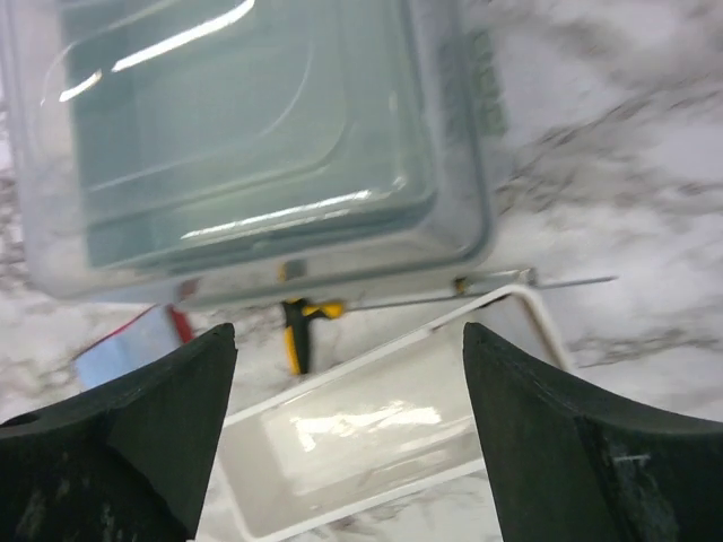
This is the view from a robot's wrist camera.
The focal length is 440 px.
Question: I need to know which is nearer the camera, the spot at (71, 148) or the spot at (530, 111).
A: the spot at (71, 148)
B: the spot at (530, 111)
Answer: A

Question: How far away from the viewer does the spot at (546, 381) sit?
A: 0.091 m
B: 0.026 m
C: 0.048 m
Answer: A

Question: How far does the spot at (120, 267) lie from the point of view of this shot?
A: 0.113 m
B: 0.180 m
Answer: B

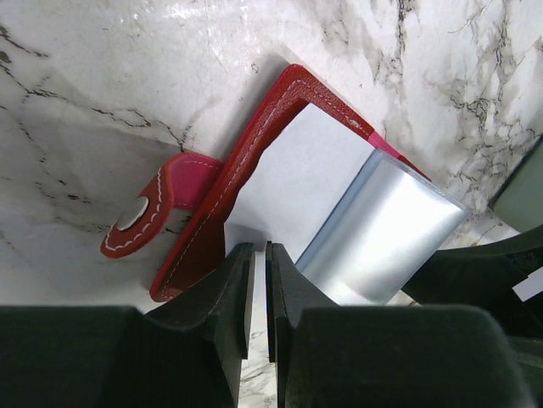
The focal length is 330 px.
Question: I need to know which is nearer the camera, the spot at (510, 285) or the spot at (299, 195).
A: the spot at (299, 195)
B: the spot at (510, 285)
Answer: A

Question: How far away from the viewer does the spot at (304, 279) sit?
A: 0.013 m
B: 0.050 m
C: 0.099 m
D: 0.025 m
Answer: C

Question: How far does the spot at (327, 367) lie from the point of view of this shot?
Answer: 0.030 m

